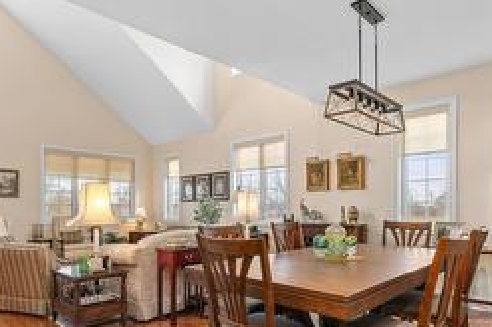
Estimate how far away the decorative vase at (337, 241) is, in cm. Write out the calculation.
Edges: (337, 223), (337, 259)
Real size: about 25.6 cm
Size in the image = 259 - 223 = 36 px
Focal length: about 380 px
Distance = focal length * real size / size in the image = 380 * 25.6 / 36 = 270.2 cm
